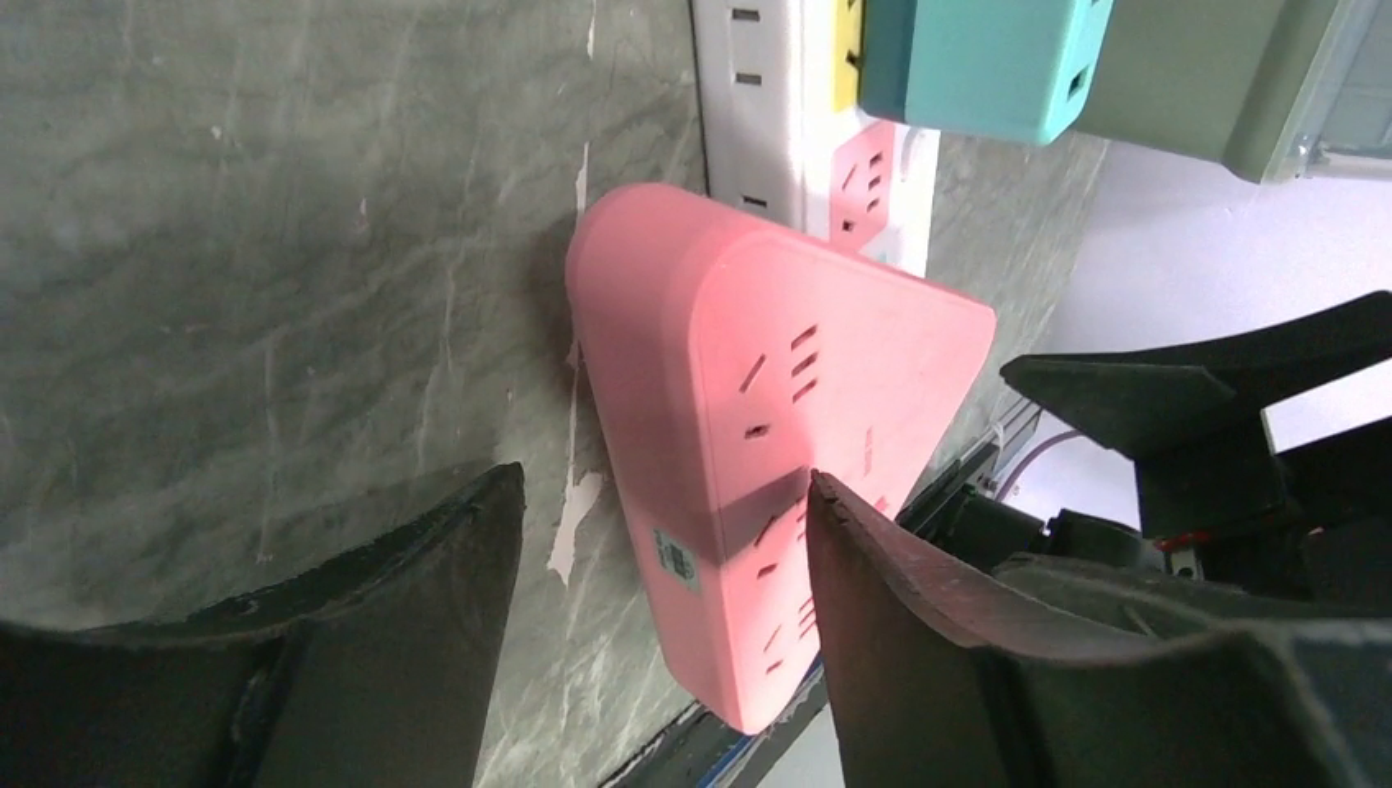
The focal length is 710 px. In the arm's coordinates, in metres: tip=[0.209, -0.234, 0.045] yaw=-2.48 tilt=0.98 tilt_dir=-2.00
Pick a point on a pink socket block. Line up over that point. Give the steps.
Pink socket block: pixel (785, 360)
Spot straight below the gripper: (665, 481)
Error right in the picture ~ 0.008 m
Error up in the picture ~ 0.032 m
Picture right, in the arm's axes = (cos(yaw), sin(yaw)) = (cos(-2.48), sin(-2.48)) = (-0.789, -0.614)
Picture up, in the arm's axes = (-sin(yaw), cos(yaw)) = (0.614, -0.789)
Move = error right * picture right + error up * picture up = 0.008 * (-0.789, -0.614) + 0.032 * (0.614, -0.789) = (0.013, -0.030) m
New position = tip + move = (0.209, -0.234) + (0.013, -0.030) = (0.222, -0.264) m
Length of the move = sqrt(0.013**2 + (-0.030)**2) = 0.033 m
Lined up to begin with (within 0.02 m)? 0.033 >= 0.02, so no
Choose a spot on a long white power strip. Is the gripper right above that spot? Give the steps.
Long white power strip: pixel (828, 171)
Spot straight below the gripper: (665, 481)
Error right in the picture ~ 0.064 m
Error up in the picture ~ 0.054 m
Picture right, in the arm's axes = (cos(yaw), sin(yaw)) = (cos(-2.48), sin(-2.48)) = (-0.789, -0.614)
Picture up, in the arm's axes = (-sin(yaw), cos(yaw)) = (0.614, -0.789)
Move = error right * picture right + error up * picture up = 0.064 * (-0.789, -0.614) + 0.054 * (0.614, -0.789) = (-0.017, -0.082) m
New position = tip + move = (0.209, -0.234) + (-0.017, -0.082) = (0.192, -0.316) m
Length of the move = sqrt((-0.017)**2 + (-0.082)**2) = 0.084 m
Lined up (within 0.02 m)? 0.084 >= 0.02, so no
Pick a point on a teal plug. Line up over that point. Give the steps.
Teal plug: pixel (979, 66)
Spot straight below the gripper: (665, 481)
Error right in the picture ~ 0.068 m
Error up in the picture ~ 0.078 m
Picture right, in the arm's axes = (cos(yaw), sin(yaw)) = (cos(-2.48), sin(-2.48)) = (-0.789, -0.614)
Picture up, in the arm's axes = (-sin(yaw), cos(yaw)) = (0.614, -0.789)
Move = error right * picture right + error up * picture up = 0.068 * (-0.789, -0.614) + 0.078 * (0.614, -0.789) = (-0.006, -0.103) m
New position = tip + move = (0.209, -0.234) + (-0.006, -0.103) = (0.203, -0.337) m
Length of the move = sqrt((-0.006)**2 + (-0.103)**2) = 0.103 m
Lined up to begin with (within 0.02 m)? 0.103 >= 0.02, so no
